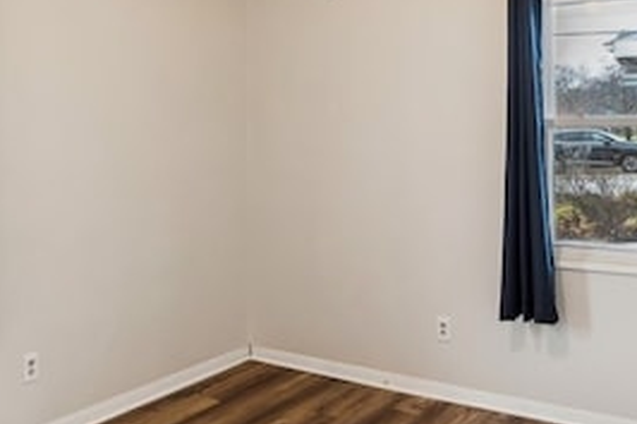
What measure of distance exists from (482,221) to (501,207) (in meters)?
0.13

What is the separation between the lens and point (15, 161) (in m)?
3.27

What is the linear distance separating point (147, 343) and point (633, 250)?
2.48m

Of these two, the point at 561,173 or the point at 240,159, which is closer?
the point at 561,173

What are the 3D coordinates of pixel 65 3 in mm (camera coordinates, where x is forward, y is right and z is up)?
(3429, -1214, 999)

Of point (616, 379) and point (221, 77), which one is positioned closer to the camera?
point (616, 379)

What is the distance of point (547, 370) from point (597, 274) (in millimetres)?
545

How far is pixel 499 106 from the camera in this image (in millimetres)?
3825

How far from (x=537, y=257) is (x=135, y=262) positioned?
6.64ft

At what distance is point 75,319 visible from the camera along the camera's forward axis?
3.64 metres

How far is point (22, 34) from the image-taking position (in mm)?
3241

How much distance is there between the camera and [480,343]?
4.03m

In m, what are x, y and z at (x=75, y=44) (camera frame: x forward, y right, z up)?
(3.50, -1.19, 0.82)

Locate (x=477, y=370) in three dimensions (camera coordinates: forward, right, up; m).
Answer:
(4.05, 0.81, -0.80)

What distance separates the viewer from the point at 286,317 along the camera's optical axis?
15.3 feet

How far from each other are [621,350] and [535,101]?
122 cm

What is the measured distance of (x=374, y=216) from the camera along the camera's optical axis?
169 inches

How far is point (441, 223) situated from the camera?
161 inches

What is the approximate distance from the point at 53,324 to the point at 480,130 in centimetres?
232

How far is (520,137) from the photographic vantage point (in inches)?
142

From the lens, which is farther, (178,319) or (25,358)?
(178,319)
